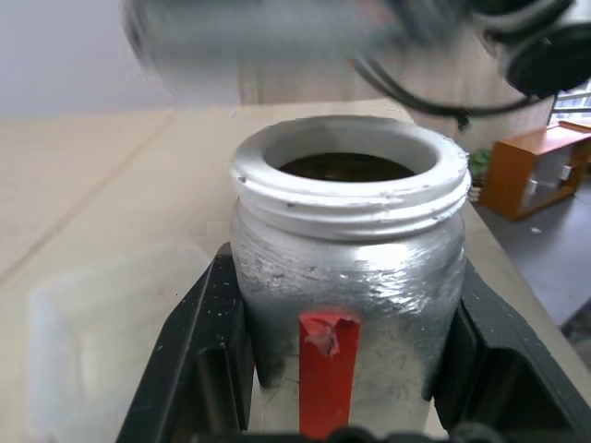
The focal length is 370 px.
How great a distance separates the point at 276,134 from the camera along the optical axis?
7.1 cm

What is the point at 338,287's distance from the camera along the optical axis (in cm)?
5.6

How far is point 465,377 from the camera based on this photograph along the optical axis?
0.063 m

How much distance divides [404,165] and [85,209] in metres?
0.390

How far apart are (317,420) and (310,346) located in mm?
20

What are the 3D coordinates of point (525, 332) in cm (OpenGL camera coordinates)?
(4.0, -1.9, -6.2)

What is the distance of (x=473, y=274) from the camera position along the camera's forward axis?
74mm

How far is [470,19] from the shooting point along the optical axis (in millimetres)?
79

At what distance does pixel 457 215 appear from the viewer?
0.203ft

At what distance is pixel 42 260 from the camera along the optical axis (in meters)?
0.307

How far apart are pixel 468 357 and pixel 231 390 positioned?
4.2 centimetres

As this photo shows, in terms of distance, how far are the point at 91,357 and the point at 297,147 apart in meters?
0.211

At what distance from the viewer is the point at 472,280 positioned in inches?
2.85

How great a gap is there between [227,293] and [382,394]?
0.034m

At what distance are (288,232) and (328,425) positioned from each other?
41 millimetres

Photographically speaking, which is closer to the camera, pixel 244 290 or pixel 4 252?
pixel 244 290

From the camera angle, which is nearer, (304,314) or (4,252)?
(304,314)

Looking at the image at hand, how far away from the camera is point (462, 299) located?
0.223ft

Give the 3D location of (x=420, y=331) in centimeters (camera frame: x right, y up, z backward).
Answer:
(2.1, -1.8, -6.1)

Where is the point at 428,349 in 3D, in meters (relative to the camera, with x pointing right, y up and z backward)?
(0.024, -0.022, -0.064)

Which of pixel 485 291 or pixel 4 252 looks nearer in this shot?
pixel 485 291
